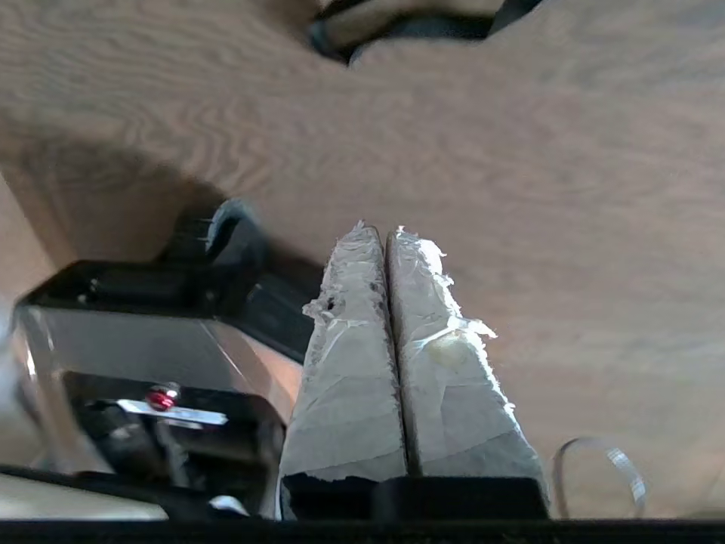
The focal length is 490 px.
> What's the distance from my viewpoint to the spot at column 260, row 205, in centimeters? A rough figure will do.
63 cm
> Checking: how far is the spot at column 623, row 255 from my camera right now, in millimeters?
563 mm
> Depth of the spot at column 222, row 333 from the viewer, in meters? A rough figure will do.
0.41 m
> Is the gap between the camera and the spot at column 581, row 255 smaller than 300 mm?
No
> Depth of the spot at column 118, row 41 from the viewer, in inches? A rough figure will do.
21 in
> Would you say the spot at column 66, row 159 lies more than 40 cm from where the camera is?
Yes
